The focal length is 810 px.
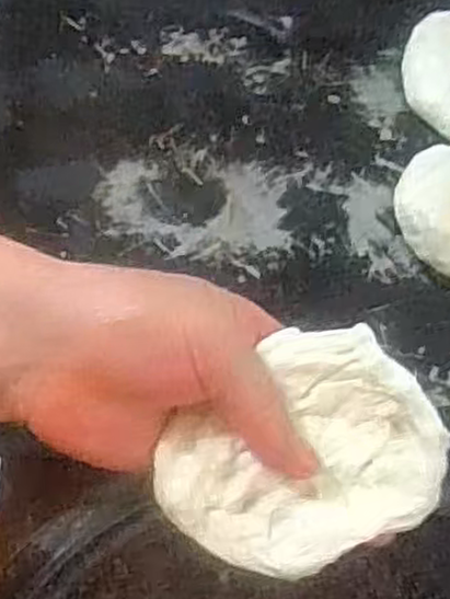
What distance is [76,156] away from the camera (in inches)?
22.03

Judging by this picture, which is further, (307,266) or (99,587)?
(307,266)

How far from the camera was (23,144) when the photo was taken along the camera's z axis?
0.553m

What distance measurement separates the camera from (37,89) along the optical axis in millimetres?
576

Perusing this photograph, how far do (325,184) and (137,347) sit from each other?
1.117 ft

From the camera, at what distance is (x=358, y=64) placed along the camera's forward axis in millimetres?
628

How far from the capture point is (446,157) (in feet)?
1.926

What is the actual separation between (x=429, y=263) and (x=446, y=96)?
13.4cm

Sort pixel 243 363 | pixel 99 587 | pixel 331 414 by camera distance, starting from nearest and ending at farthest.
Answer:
1. pixel 243 363
2. pixel 331 414
3. pixel 99 587

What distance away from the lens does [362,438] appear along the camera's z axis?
1.009ft

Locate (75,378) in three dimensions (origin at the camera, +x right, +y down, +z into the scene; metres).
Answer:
(-0.051, 0.027, 0.273)

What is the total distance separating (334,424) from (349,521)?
3.7 centimetres

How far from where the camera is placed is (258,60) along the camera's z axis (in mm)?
614

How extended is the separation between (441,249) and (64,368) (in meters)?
0.347

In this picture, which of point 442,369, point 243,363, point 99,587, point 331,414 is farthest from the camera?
point 442,369

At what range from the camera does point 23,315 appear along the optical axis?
272 mm

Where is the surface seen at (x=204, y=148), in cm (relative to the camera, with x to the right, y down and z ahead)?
(-1.5, -10.6, 57.7)

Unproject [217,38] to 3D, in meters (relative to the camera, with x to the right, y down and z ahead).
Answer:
(-0.006, -0.191, 0.611)

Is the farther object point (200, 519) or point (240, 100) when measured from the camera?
point (240, 100)

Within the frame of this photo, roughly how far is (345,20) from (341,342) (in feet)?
1.319

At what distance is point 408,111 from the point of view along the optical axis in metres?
0.612

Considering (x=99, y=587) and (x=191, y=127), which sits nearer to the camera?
(x=99, y=587)

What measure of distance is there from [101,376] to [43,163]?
12.29 inches
